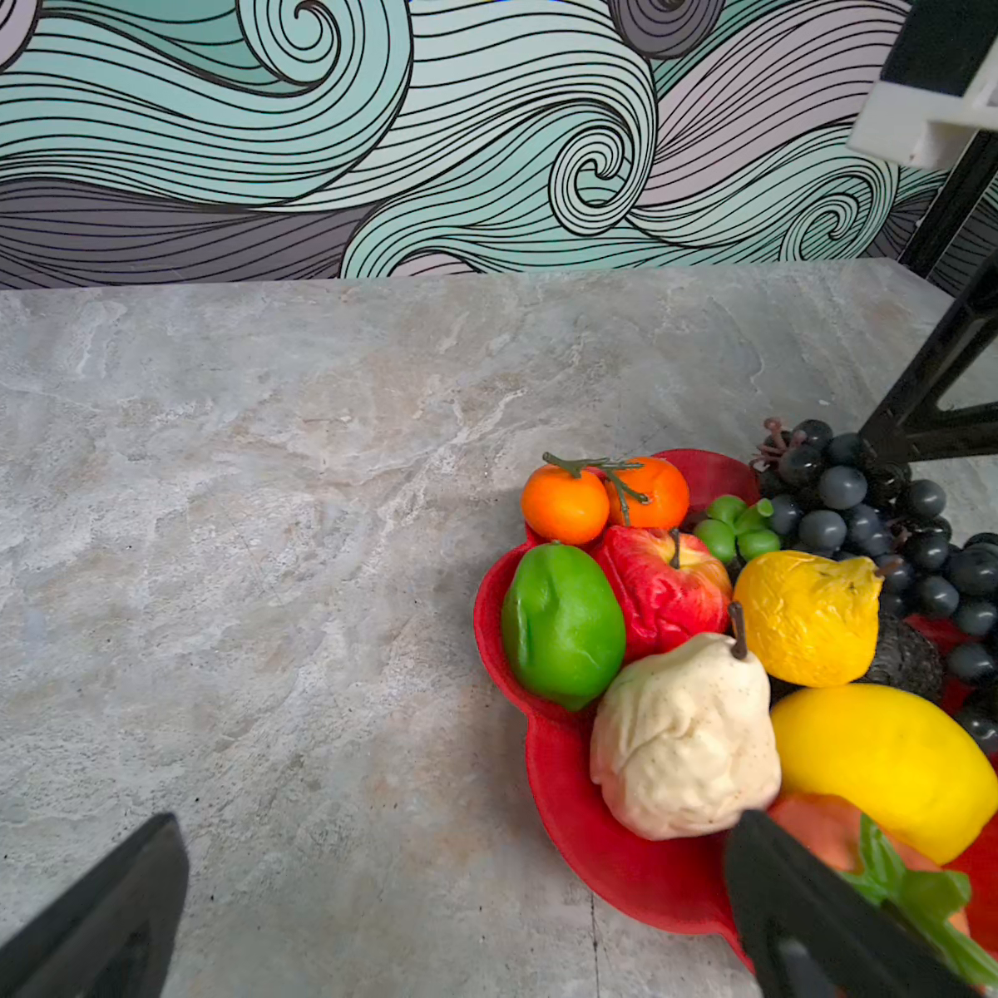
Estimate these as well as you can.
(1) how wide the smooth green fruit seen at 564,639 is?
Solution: 5.3 cm
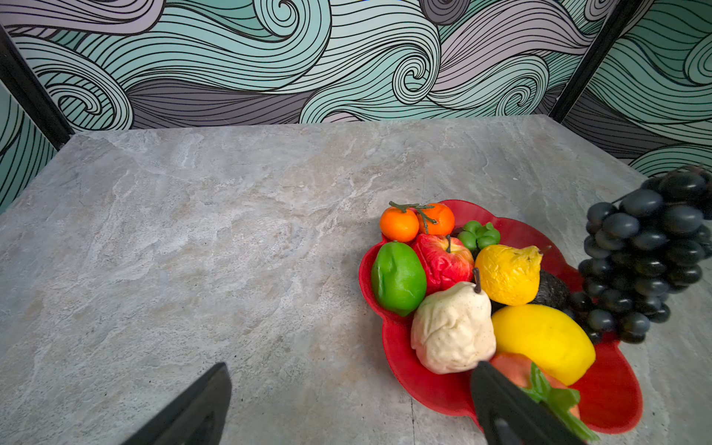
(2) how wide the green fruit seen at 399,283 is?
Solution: 5.4 cm
